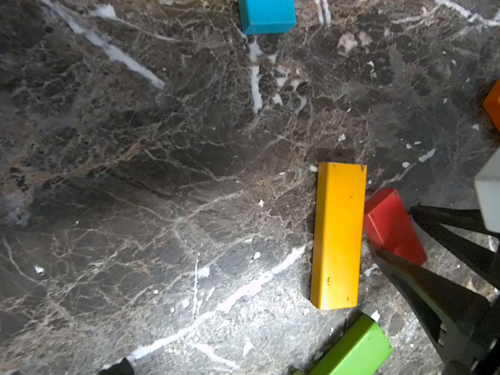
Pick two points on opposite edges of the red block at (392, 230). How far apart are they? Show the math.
Real span ≈ 3.4 cm
Edge pixels: (369, 242), (411, 222)
Span in pixels = √((411 − 369)² + (242 − 222)²) = 47 px
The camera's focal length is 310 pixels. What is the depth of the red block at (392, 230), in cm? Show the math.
Depth = focal length × real span ÷ span in pixels = 310 × 3.4 ÷ 47 = 22.4 cm
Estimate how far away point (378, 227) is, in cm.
21.4
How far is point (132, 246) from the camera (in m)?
0.170
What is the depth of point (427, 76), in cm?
23.7
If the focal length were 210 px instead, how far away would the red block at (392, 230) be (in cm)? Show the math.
Depth = focal length × real span ÷ span in pixels = 210 × 3.4 ÷ 47 = 15.2 cm
